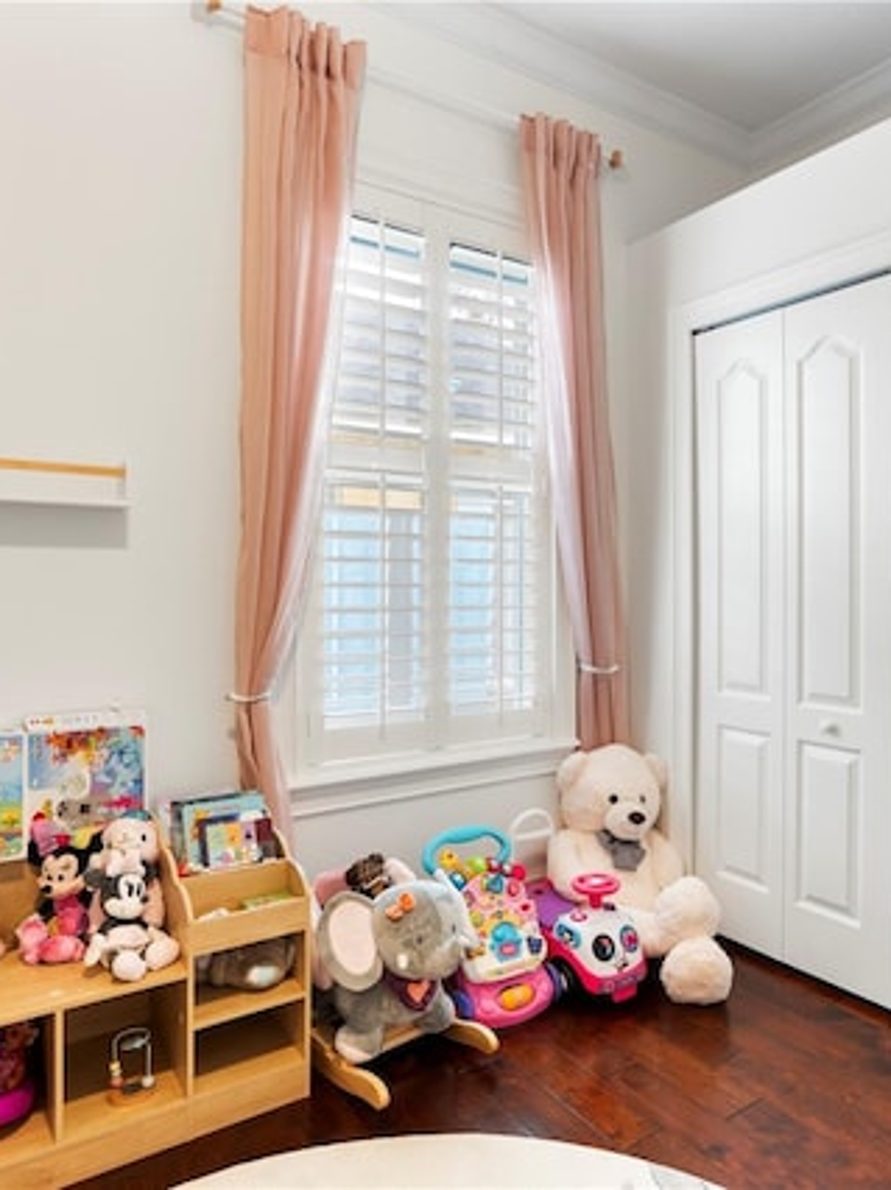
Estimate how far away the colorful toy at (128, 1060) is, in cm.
192.0
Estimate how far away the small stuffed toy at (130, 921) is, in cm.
189.2
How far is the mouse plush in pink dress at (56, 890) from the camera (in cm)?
195.1
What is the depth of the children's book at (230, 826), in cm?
216.6
